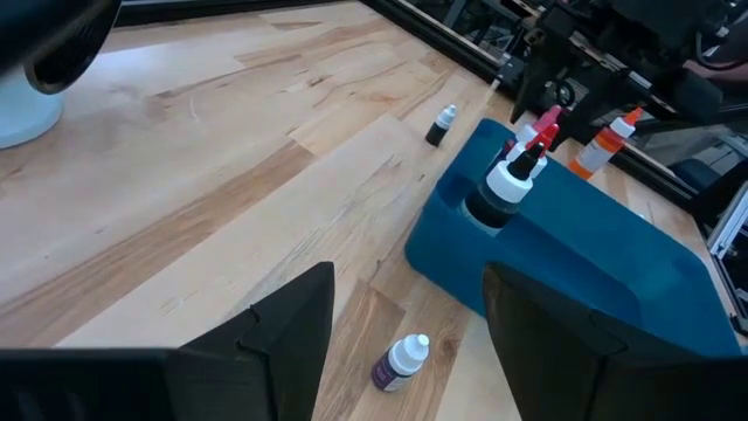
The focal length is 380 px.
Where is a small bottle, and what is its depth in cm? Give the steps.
Location: (399, 364)
Edge pixels: (389, 349), (414, 373)
Size in pixels = √((414 − 389)² + (373 − 349)²) = 35 px
Physical size ≈ 1.8 cm
Distance from the camera = focal length × physical size ÷ size in pixels = 380 × 1.8 ÷ 35 = 19.5 cm
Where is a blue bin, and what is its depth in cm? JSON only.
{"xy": [577, 241], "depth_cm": 40.4}
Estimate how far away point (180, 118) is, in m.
0.300
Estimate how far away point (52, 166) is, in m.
0.226
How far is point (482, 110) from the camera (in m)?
0.590
